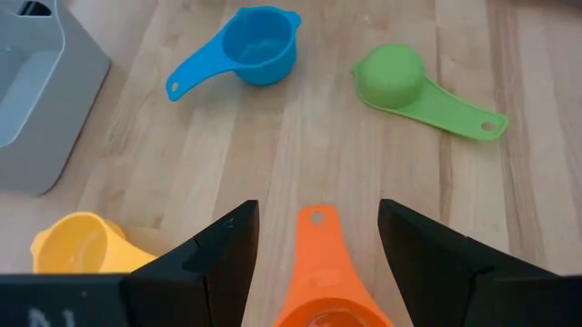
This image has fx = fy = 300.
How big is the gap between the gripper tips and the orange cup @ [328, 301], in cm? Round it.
9 cm away.

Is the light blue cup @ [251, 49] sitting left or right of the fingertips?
Going by the photo, left.

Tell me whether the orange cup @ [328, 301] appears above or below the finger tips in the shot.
In the shot, the orange cup @ [328, 301] is below the finger tips.

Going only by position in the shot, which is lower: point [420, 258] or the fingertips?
In the shot, point [420, 258] appears lower than the fingertips.

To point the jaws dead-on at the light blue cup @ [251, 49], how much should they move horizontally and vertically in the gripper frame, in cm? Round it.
You'd move 5 cm to the left and 7 cm up.

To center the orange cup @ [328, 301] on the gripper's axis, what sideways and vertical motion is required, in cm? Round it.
Aligning the claw with the orange cup @ [328, 301] in the gripper's frame takes 1 cm to the right and 8 cm down.

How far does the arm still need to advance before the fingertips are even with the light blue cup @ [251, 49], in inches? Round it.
Around 9 in to go.

